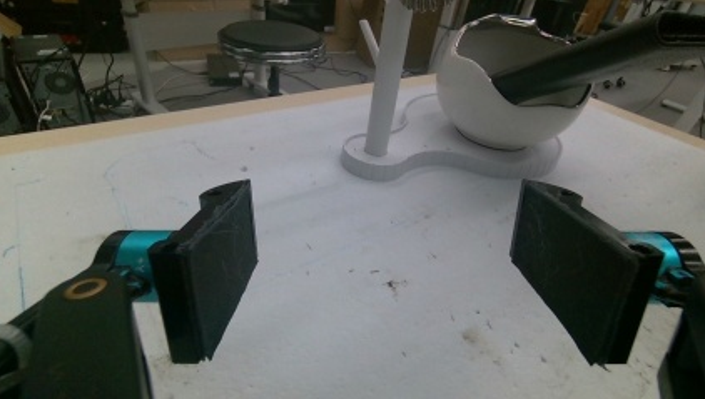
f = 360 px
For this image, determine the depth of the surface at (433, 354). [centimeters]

The surface at (433, 354) sits about 18.5 cm away.

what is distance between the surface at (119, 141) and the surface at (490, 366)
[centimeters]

Approximately 32.8 cm.

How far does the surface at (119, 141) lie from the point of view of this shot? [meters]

That's 0.310 m.

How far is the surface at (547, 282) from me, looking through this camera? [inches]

Looks like 3.4 in.

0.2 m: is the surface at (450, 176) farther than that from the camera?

yes

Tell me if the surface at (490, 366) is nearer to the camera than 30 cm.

yes

